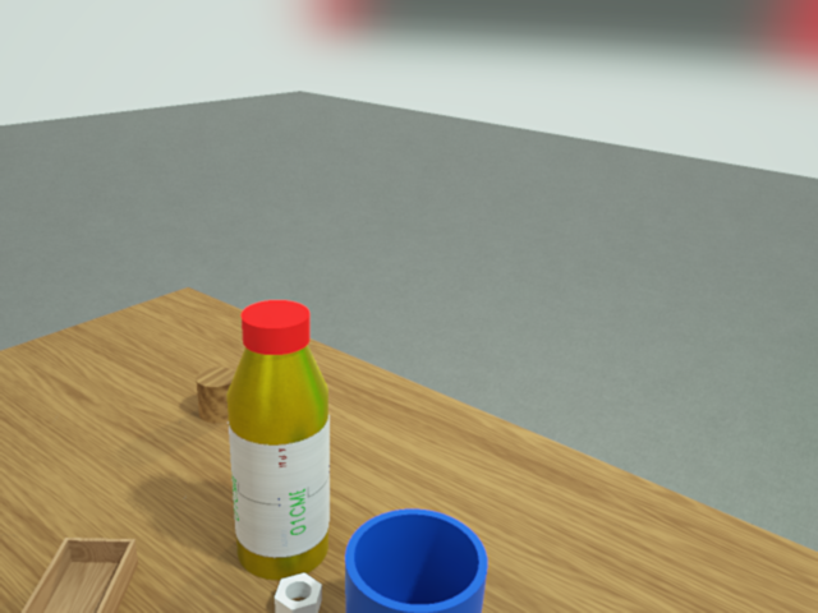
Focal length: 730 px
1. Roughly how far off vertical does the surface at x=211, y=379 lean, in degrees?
89
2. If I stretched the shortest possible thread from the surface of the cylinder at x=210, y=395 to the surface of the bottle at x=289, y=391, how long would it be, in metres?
0.102
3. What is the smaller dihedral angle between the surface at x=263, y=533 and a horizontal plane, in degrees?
90
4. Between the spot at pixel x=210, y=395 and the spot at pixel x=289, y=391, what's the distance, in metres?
0.168
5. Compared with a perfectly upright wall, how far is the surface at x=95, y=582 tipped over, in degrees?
90
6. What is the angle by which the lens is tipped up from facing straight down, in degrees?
66
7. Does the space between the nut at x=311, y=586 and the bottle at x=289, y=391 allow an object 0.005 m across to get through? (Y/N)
Y.
